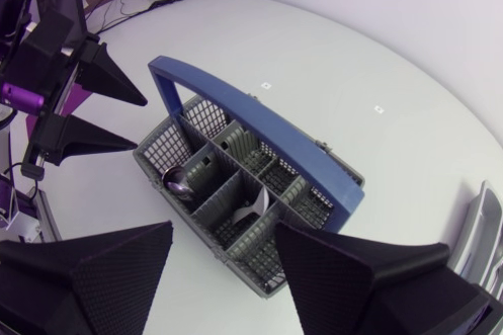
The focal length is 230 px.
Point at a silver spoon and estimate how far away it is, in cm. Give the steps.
Location: (173, 178)
Opposite edges: (170, 168), (186, 201)
Span in pixels = sqrt((186 - 170)^2 + (201 - 168)^2) = 37 px
Actual span: about 3.9 cm
Distance = focal length * actual span / span in pixels = 230 * 3.9 / 37 = 24.2 cm
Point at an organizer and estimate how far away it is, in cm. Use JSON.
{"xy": [241, 152], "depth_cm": 31.3}
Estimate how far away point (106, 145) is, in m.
0.180
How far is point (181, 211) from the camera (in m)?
0.217
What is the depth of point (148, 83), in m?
0.497
